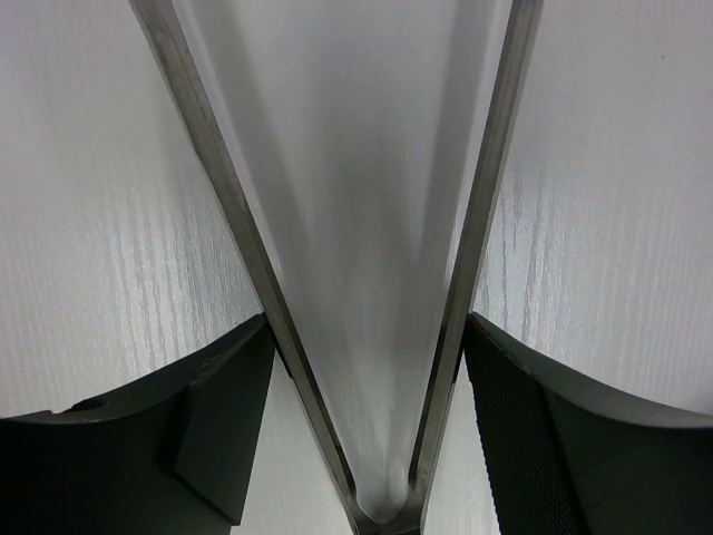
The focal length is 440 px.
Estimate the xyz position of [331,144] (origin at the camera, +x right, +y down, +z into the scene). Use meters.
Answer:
(-0.010, -0.039, 0.137)

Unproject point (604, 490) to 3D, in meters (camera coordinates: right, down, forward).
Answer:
(0.034, 0.031, 0.060)

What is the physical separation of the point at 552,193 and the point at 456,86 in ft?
0.15

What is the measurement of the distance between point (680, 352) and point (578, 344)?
3.9cm

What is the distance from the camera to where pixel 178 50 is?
5.10 inches

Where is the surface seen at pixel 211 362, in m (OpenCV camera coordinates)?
(-0.035, 0.022, 0.101)

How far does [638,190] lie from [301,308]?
0.12 metres

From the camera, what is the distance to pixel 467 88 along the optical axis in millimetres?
135

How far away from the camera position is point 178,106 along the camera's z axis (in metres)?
0.13

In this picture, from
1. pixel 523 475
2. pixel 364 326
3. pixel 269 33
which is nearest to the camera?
pixel 523 475

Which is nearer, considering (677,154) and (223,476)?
(223,476)

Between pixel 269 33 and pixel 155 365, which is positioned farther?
pixel 155 365

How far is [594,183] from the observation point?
0.14 meters

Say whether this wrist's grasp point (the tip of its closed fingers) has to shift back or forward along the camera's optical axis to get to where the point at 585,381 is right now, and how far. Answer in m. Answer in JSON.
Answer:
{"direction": "back", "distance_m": 0.061}

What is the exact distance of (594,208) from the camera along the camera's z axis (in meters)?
0.14

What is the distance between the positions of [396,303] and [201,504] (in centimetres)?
8.5

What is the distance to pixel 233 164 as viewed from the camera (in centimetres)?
13.8

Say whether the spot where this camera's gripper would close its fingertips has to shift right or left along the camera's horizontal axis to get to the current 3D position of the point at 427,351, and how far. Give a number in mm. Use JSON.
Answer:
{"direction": "right", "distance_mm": 22}

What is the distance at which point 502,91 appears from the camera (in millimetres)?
135

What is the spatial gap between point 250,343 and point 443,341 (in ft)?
0.23

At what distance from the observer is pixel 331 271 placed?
147mm

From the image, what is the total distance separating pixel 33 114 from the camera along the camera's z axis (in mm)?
133

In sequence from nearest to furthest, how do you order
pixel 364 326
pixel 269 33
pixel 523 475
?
pixel 523 475 < pixel 269 33 < pixel 364 326

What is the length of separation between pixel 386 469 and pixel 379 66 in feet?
0.47

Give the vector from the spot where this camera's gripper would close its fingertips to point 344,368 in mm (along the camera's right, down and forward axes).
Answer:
(-7, 17, 7)

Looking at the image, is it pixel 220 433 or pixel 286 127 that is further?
pixel 286 127

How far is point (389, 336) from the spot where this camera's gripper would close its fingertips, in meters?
0.01
